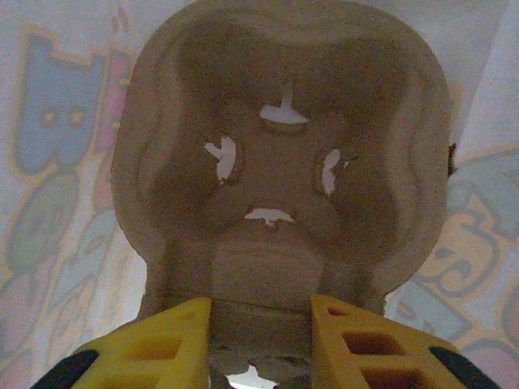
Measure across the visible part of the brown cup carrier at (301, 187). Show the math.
Real size ≈ 10.8 cm
Edge pixels: (112, 182), (445, 191)
Size in the image = √((445 − 112)² + (191 − 182)²) = 333 px
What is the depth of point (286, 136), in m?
0.144
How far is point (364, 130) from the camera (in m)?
0.127
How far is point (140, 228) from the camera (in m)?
0.097
